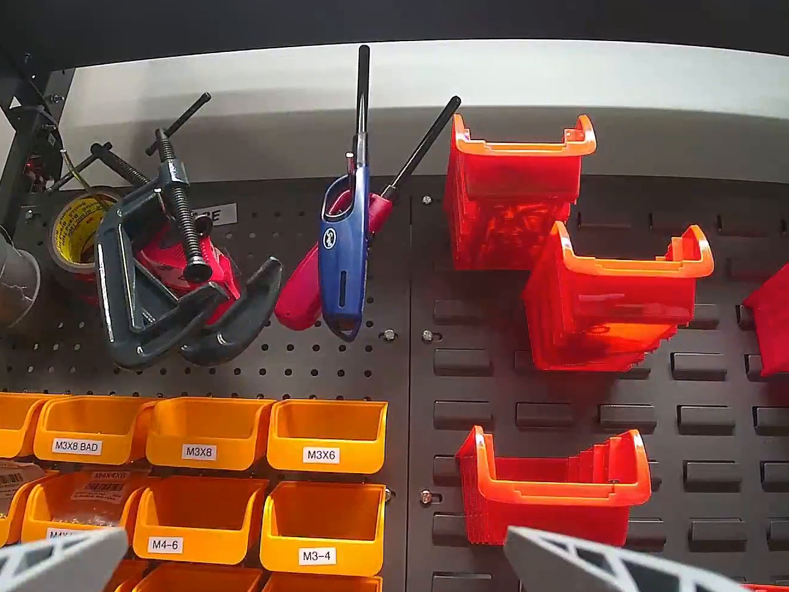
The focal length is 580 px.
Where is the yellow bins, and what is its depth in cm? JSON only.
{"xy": [195, 532], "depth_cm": 44.5}
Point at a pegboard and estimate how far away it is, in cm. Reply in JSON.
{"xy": [712, 448], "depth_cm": 48.6}
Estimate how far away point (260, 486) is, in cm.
46.9
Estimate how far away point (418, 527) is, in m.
0.501
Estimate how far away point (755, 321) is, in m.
0.502
